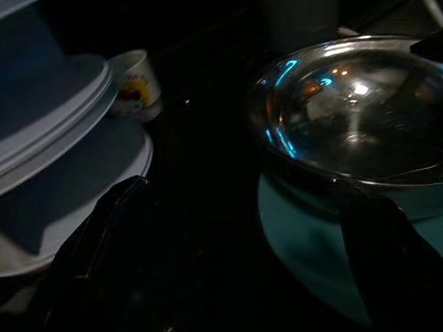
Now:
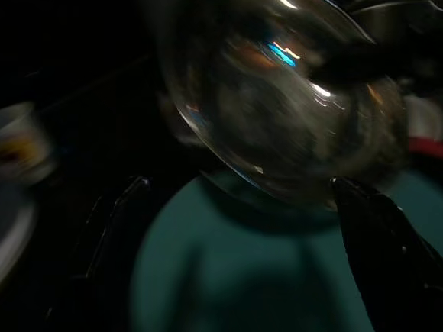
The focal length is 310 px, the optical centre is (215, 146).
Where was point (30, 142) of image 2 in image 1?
[148, 83]
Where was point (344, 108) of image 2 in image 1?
out of view
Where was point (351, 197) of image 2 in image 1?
on the gripper
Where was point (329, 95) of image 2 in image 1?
out of view
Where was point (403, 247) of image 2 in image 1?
on the gripper
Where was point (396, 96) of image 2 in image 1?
out of view
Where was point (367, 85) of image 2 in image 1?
out of view
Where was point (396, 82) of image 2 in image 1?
out of view
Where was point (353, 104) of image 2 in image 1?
out of view
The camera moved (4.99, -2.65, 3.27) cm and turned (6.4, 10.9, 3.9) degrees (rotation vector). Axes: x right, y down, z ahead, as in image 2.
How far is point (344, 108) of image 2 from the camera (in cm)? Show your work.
In image 1: out of view, so can't triangulate
Estimated depth: about 21.6 cm
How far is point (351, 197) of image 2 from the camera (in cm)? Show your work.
In image 1: it moves with the camera, so can't triangulate
Estimated depth: about 9.3 cm
